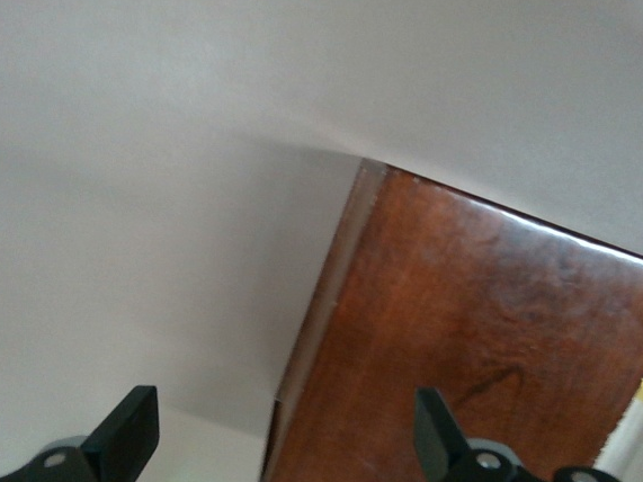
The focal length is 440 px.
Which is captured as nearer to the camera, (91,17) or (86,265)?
(91,17)

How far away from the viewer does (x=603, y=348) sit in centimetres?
34.8

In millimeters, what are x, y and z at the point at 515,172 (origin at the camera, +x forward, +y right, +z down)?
(528, 233, -82)

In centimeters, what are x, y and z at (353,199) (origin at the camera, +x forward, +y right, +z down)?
(47.9, 3.4, -4.5)

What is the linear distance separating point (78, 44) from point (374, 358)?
48.7 cm

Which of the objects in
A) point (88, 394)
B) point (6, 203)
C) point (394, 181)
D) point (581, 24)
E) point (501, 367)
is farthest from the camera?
point (88, 394)

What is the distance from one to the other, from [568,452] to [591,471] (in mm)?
329

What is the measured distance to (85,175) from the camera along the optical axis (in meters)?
0.535

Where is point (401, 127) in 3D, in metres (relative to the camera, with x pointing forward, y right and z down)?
(0.519, 0.094, -0.134)

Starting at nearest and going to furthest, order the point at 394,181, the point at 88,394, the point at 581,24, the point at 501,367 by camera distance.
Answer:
the point at 394,181 → the point at 501,367 → the point at 581,24 → the point at 88,394

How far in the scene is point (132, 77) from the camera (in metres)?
0.512

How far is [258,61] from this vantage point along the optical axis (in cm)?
50.7

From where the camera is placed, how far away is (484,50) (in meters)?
0.501

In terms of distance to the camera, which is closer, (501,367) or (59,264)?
(501,367)

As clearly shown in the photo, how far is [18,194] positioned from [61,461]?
556 millimetres

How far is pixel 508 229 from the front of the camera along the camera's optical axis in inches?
12.97

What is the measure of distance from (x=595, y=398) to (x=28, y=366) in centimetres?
67.2

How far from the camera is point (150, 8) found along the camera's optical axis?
19.53 inches

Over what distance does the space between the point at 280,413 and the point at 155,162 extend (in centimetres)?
33.0

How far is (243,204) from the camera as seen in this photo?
541mm

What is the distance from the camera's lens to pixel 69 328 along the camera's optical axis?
57.7cm

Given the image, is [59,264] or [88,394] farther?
[88,394]

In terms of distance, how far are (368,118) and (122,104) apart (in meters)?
0.296
